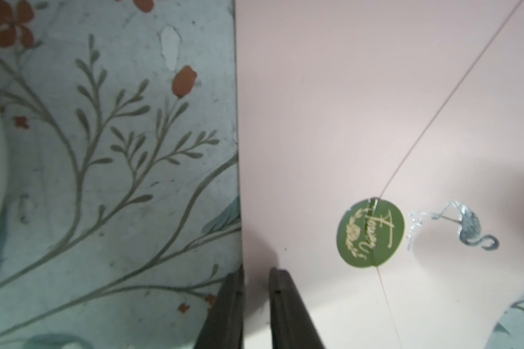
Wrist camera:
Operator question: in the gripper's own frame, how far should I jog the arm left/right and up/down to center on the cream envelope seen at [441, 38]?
Right 6.0 cm, up 7.7 cm.
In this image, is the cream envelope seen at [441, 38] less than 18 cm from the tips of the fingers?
Yes.
